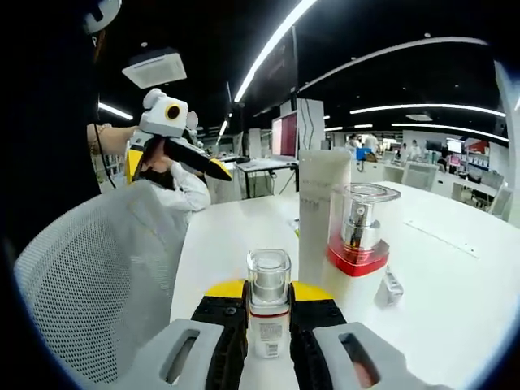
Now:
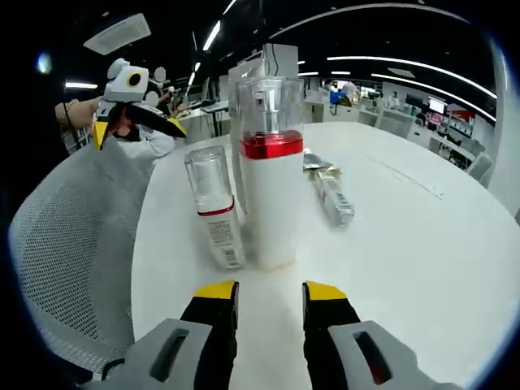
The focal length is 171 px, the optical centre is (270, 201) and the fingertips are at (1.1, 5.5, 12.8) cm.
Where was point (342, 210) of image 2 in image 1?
[393, 290]
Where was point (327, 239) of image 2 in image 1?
[378, 320]
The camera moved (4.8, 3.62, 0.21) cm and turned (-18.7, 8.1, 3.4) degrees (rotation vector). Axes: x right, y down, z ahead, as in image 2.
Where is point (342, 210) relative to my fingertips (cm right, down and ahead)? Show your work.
In image 1: (393, 290)
Lens distortion: too large to triangulate
Estimated depth ≈ 20.1 cm
Right of the camera ≈ 9.0 cm
Down from the camera ≈ 1.0 cm
From the fingertips = (right, down, depth) − fingertips = (9.0, 1.0, 20.1) − (1.1, 5.5, 12.8) = (7.9, -4.5, 7.3) cm
Between the fingers? no
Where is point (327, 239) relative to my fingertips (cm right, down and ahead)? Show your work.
In image 1: (378, 320)
Lens distortion: too large to triangulate
Estimated depth ≈ 20.1 cm
Right of the camera ≈ 7.0 cm
Down from the camera ≈ 4.6 cm
From the fingertips = (right, down, depth) − fingertips = (7.0, 4.6, 20.1) − (1.1, 5.5, 12.8) = (5.9, -0.9, 7.3) cm
Between the fingers? no
